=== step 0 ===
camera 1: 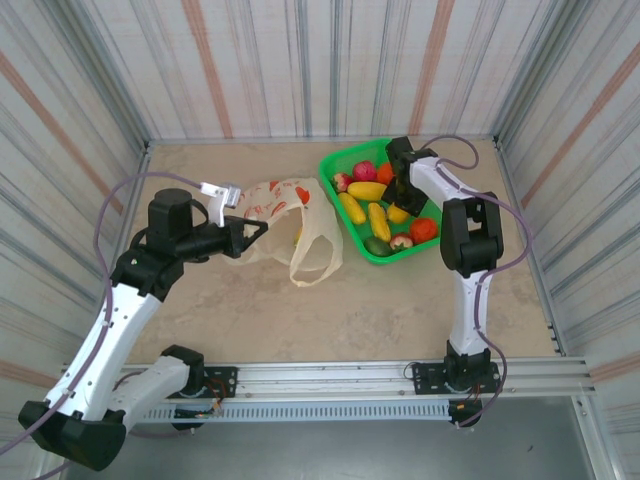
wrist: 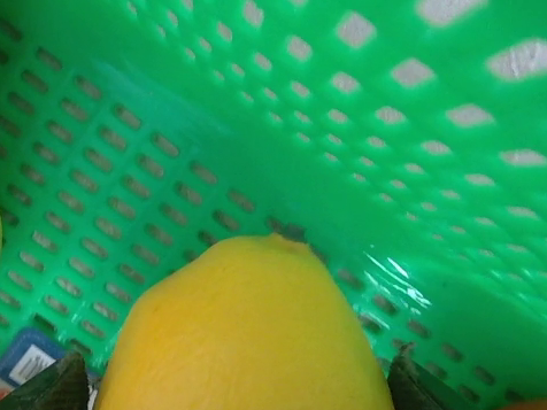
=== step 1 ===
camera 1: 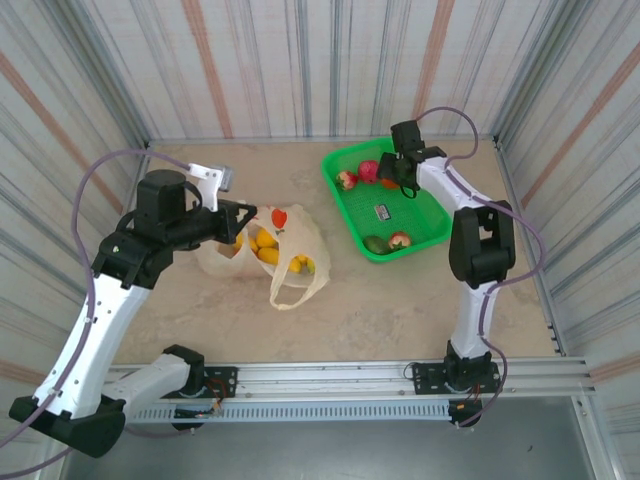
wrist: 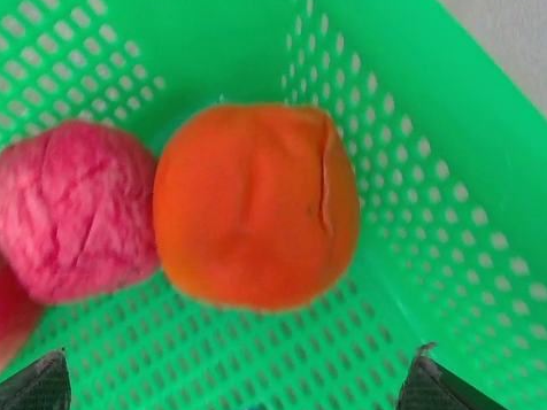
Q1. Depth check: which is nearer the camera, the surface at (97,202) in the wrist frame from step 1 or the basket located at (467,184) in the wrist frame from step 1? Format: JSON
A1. {"value": "basket located at (467,184) in the wrist frame from step 1"}

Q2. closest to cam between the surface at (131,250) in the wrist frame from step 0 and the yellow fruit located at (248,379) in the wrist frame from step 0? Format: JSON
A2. {"value": "yellow fruit located at (248,379) in the wrist frame from step 0"}

